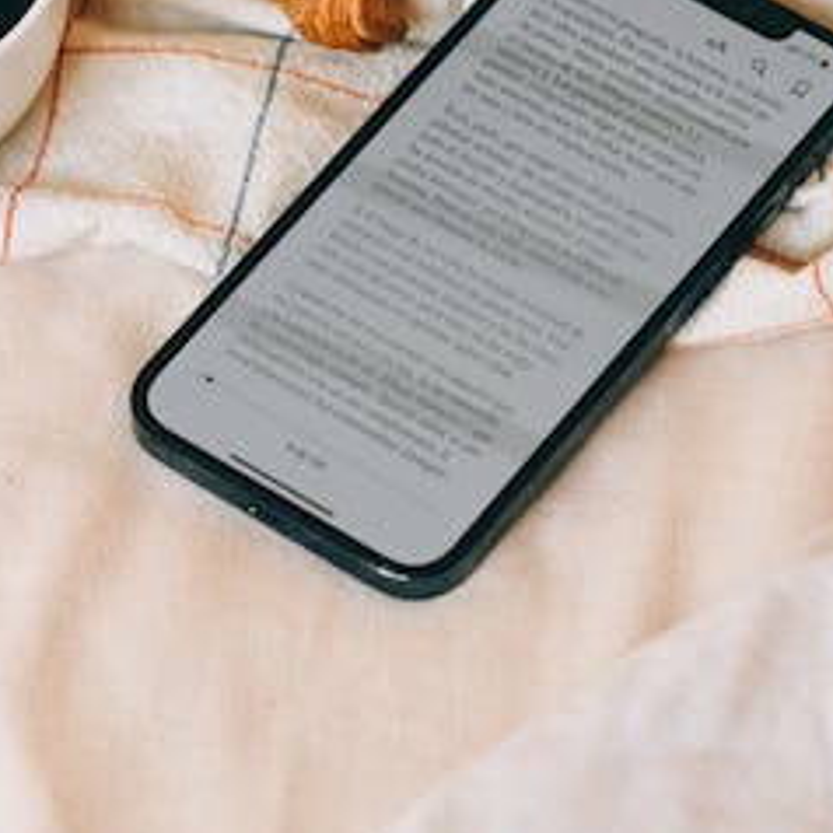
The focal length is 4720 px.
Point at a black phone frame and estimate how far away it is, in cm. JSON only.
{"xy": [614, 372], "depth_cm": 79.6}
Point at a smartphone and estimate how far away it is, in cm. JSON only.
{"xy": [498, 250], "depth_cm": 81.4}
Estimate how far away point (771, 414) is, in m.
0.804
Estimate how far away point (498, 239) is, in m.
0.815
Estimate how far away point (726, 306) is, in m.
0.810
